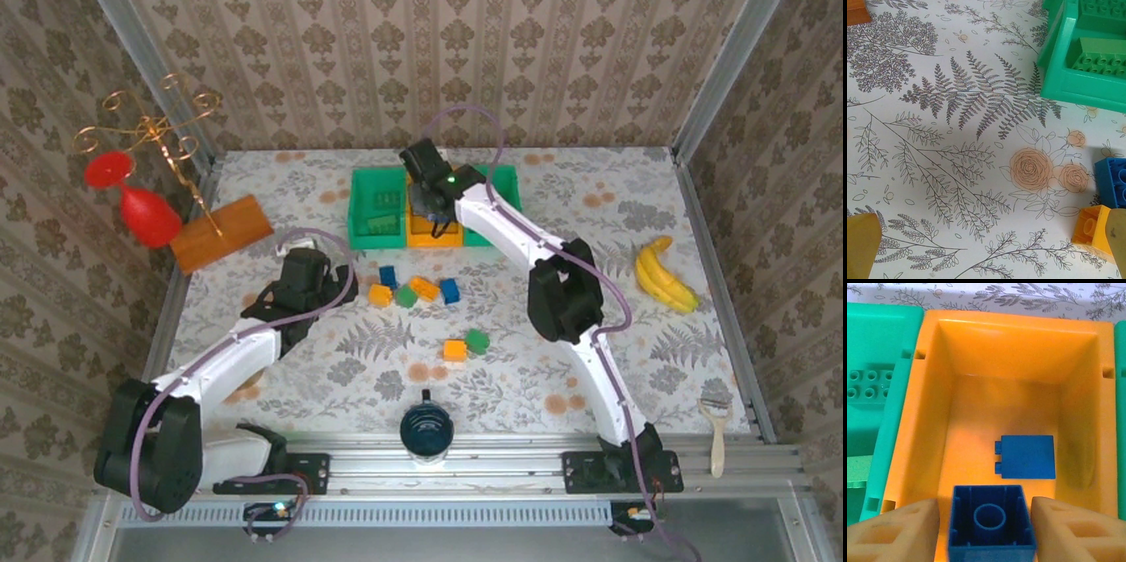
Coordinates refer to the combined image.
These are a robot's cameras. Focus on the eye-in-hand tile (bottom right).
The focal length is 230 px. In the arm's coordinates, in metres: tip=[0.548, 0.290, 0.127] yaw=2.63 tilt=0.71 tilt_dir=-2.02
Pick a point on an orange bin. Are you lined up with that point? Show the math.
Orange bin: at (940, 399)
Where the gripper would land if lowered vertically: (985, 508)
Gap right in the picture ≈ -0.034 m
Gap up in the picture ≈ 0.071 m
Picture right, in the arm's axes = (cos(yaw), sin(yaw)) = (cos(2.63), sin(2.63)) = (-0.872, 0.490)
Picture up, in the arm's axes = (-sin(yaw), cos(yaw)) = (-0.490, -0.872)
Move = gap right × picture right + gap up × picture up = -0.034 × (-0.872, 0.490) + 0.071 × (-0.490, -0.872) = (-0.005, -0.079) m
Goal = tip + move = (0.548, 0.290) + (-0.005, -0.079) = (0.543, 0.211) m
Distance to move = √((-0.005)² + (-0.079)²) = 0.079 m
Lined up (within 0.02 m)? 0.079 ≥ 0.02, so no
